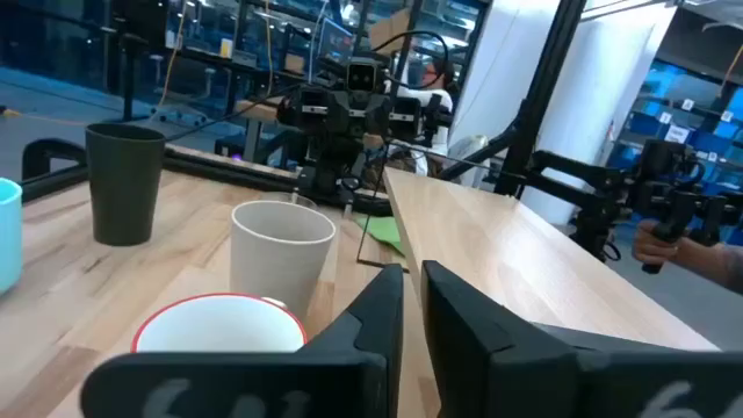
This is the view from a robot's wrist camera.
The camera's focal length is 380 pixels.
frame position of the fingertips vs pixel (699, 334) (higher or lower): Higher
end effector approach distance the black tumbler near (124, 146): 300 mm
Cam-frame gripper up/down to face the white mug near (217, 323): Down
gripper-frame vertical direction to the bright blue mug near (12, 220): Down
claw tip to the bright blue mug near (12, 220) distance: 368 mm
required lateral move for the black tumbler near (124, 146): Left
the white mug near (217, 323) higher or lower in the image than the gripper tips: Lower
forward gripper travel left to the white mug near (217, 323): 73 mm
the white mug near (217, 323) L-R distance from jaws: 96 mm to the left
